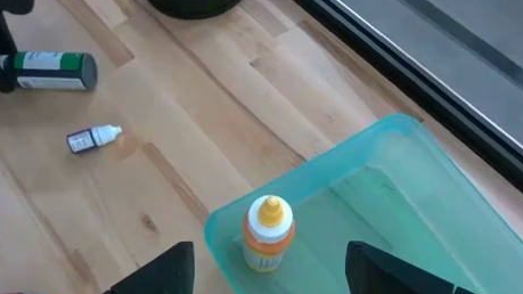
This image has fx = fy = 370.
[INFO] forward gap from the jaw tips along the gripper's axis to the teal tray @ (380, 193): 8.7 inches.
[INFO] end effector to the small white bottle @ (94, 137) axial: 9.7 inches.
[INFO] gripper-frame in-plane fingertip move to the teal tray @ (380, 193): Right by 4.4 inches; down by 2.2 inches.
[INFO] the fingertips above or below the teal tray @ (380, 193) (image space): Below.
